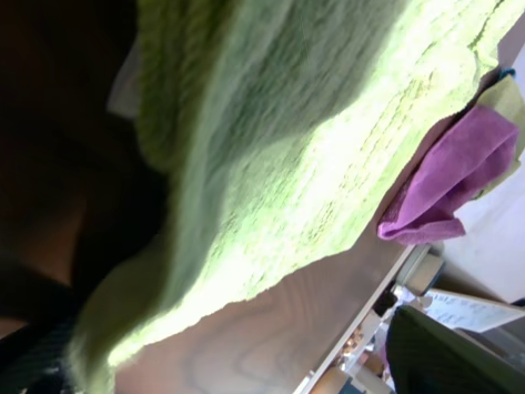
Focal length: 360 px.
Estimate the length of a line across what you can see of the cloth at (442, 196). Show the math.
True size ≈ 19.0 cm
Edge pixels: (410, 244), (498, 115)
Apparent size = sqrt((498 - 410)^2 + (244 - 115)^2) = 156 px
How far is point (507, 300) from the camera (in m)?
1.272
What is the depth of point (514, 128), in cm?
39.6
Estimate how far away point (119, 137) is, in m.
0.077
